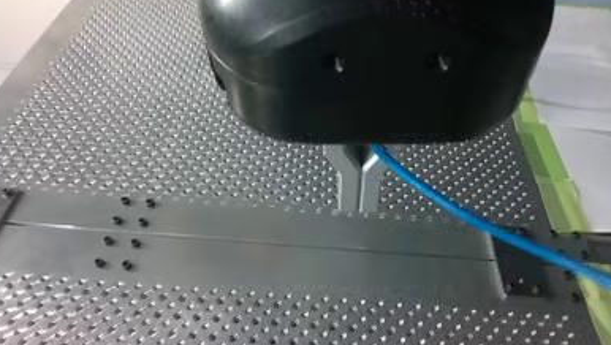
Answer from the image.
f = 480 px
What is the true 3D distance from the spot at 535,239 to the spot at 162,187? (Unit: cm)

46.9

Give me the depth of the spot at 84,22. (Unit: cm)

87.9

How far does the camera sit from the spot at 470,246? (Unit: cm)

57.1

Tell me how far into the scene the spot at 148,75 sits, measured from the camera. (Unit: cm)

78.2

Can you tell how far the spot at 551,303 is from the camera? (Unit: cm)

52.0

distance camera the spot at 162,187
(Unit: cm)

61.6

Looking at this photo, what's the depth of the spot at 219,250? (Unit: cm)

55.3

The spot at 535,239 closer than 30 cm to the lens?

no

